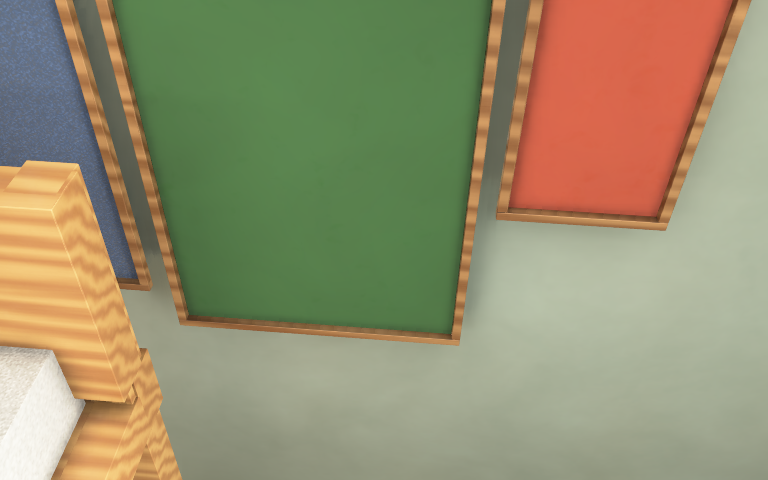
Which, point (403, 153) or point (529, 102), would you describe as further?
point (403, 153)

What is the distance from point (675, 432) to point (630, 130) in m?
0.98

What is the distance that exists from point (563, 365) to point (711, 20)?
0.88 m

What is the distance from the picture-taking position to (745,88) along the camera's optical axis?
45.57 inches

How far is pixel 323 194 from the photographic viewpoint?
128.3 centimetres

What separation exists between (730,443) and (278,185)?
1329 millimetres

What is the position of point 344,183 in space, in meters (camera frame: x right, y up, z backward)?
(-0.069, 0.099, -1.263)

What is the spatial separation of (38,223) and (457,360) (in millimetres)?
1039

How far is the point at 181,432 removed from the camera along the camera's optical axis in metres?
1.98

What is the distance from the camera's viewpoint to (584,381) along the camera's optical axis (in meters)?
1.69

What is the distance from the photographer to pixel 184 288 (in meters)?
1.48

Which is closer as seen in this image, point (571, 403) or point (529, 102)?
point (529, 102)

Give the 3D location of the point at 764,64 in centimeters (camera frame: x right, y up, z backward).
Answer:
(59.7, 27.5, -112.8)

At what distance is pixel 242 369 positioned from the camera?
176.5cm

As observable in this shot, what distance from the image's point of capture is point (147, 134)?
1.23 metres

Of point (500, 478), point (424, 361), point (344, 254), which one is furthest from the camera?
point (500, 478)

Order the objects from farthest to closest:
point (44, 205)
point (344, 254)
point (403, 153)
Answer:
point (344, 254) → point (403, 153) → point (44, 205)

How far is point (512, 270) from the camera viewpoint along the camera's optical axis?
1.47m

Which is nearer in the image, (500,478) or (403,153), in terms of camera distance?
(403,153)

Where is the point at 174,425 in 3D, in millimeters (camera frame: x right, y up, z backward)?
(-570, -505, -1957)

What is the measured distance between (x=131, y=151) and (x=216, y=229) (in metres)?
0.21

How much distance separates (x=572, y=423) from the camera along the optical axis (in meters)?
1.80

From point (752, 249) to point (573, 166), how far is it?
453 mm
